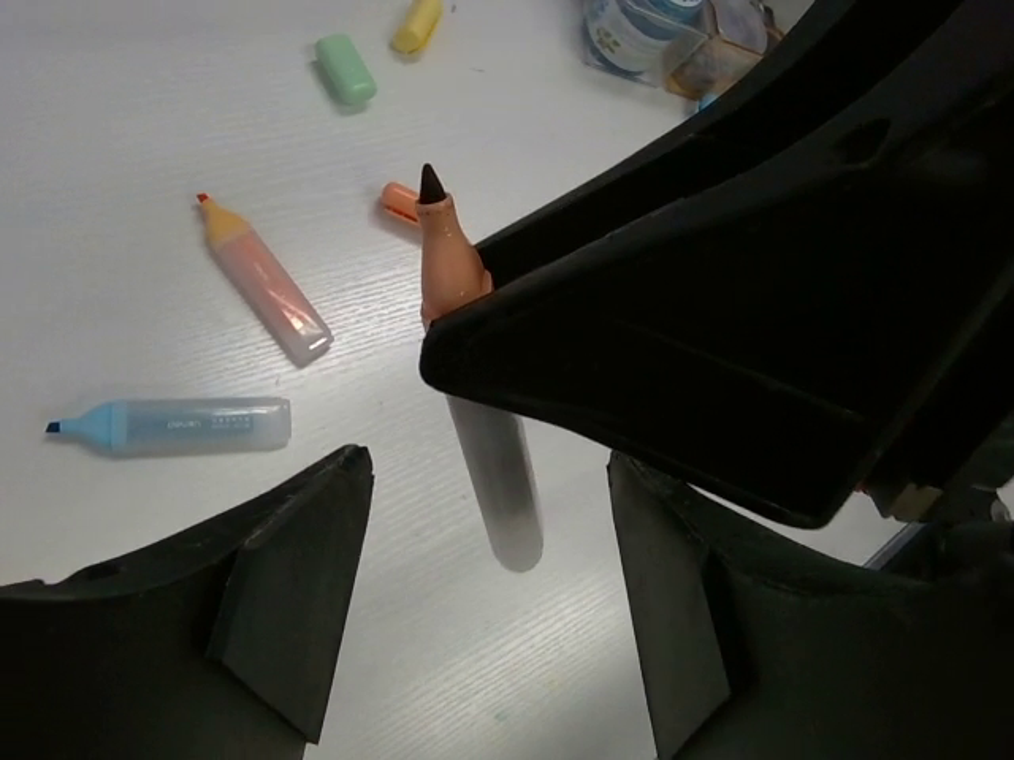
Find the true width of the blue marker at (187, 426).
Close to 2.5 centimeters.
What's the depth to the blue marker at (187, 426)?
It's 28.6 centimeters away.
